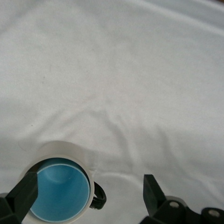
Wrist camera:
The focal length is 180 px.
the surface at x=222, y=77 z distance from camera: 35.2 cm
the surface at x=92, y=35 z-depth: 29.3 cm
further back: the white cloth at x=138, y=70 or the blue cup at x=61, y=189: the white cloth
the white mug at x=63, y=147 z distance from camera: 29.5 cm
